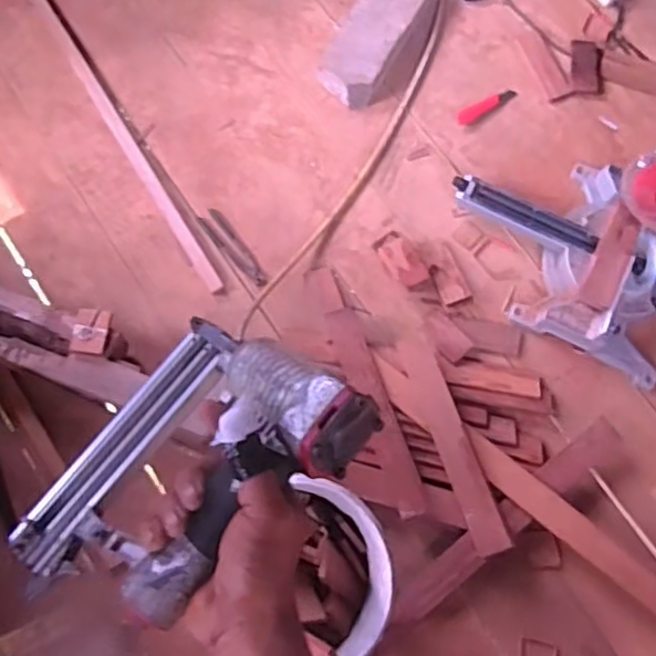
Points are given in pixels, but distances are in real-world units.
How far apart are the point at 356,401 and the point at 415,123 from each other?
1379 mm

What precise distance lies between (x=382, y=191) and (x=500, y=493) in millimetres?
738

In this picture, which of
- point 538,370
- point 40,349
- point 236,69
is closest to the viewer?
point 40,349

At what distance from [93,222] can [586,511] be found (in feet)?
4.21

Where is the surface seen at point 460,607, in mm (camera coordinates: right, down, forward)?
(268, 567, 1382)

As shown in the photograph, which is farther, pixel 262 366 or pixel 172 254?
pixel 172 254

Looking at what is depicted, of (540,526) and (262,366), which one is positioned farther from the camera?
(540,526)

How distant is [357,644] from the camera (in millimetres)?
1068

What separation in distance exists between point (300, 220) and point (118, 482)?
3.881ft

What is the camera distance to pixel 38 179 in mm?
1603

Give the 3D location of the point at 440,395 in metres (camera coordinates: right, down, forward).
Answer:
(0.236, 0.142, 1.437)

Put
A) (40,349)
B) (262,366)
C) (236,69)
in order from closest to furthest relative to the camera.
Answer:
(262,366)
(40,349)
(236,69)

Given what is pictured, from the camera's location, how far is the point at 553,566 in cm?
142.4

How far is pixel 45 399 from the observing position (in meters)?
1.39

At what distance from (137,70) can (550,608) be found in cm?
154.5

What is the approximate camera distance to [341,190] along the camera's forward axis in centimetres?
163.0

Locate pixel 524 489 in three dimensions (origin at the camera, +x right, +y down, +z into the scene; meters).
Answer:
(0.409, 0.336, 1.427)

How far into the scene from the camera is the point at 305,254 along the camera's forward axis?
157.3cm

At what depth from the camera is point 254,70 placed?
5.608ft

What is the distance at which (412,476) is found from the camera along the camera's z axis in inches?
55.76

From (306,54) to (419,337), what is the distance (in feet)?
2.60

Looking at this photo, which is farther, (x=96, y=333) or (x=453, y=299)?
(x=453, y=299)

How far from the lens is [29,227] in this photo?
1573 millimetres
